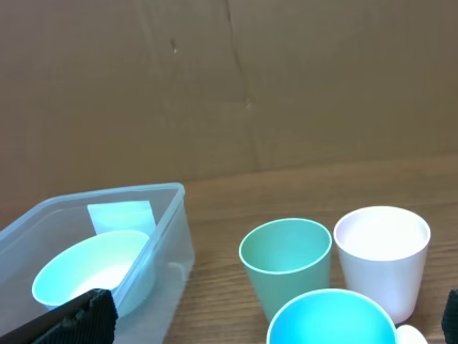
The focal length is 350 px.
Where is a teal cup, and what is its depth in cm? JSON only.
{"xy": [285, 247], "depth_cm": 33.2}
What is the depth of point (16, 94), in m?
0.614
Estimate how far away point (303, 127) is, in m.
0.595
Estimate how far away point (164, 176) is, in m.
0.662
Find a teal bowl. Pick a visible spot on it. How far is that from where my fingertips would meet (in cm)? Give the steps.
Where the fingertips would meet: pixel (273, 309), depth ≈ 9.5 cm
Teal bowl: pixel (331, 338), depth ≈ 24.2 cm
Forward = object depth − fingertip depth = 24.2 − 9.5 = 14.7 cm
Right of the fingertips ≈ 4.0 cm
Down from the fingertips ≈ 7.5 cm
Total distance = √(forward² + right² + down²) = √(14.7² + 4.0² + 7.5²) = 17.0 cm
